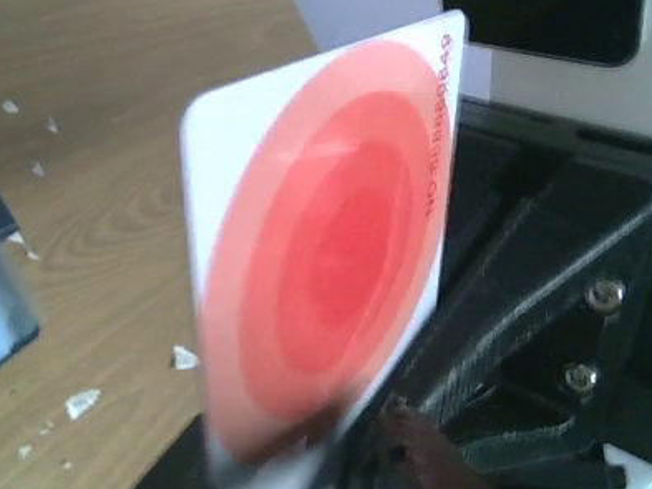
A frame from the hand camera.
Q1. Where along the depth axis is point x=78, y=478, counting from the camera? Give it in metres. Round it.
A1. 0.27 metres

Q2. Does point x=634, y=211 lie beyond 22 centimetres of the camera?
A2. Nope

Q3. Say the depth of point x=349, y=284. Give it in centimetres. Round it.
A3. 8 centimetres

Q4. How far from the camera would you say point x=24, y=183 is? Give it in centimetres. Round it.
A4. 29 centimetres

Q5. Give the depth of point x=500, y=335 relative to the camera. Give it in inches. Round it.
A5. 4 inches

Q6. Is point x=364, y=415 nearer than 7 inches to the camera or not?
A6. Yep

